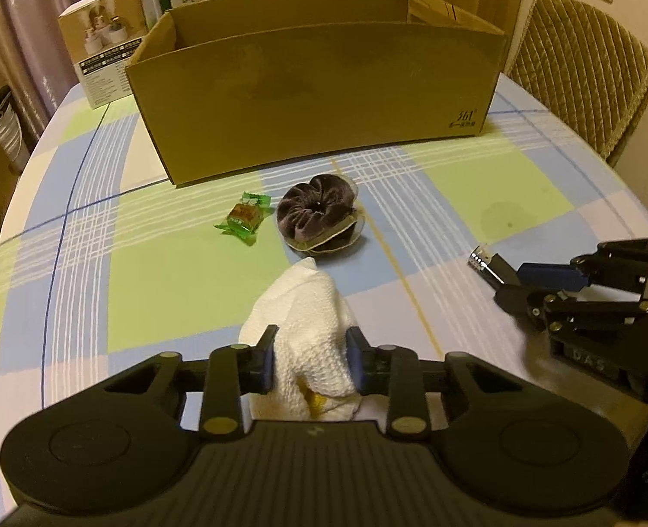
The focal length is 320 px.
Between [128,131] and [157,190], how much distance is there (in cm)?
14.9

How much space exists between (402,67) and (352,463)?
27.6 centimetres

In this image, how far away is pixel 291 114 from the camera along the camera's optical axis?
0.249 m

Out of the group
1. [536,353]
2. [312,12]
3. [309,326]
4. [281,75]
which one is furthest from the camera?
[312,12]

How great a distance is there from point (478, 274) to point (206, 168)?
0.812ft

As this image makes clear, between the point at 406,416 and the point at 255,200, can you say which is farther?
the point at 255,200

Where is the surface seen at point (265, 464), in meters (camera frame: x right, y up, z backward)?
(-0.010, -0.037, -0.050)

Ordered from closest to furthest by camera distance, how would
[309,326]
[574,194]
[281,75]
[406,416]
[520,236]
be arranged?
[406,416]
[309,326]
[281,75]
[520,236]
[574,194]

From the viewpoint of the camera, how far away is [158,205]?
268 millimetres

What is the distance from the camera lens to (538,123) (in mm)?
352

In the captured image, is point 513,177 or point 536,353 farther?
point 513,177

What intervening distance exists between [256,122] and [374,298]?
0.170 metres

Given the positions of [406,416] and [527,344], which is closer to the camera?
[406,416]

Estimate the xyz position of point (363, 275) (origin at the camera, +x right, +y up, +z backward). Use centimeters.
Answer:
(2.8, -0.8, -22.6)

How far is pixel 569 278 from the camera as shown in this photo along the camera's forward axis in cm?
16.9

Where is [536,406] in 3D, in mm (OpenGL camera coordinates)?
(50, -34, -59)

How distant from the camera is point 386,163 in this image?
0.293 metres

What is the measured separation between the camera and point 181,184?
0.914 feet

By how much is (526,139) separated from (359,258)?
0.292 metres

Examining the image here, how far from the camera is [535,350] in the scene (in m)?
0.188

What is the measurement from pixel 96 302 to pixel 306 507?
0.248m

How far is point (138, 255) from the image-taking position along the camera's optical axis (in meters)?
0.237

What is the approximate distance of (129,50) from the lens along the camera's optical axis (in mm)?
339
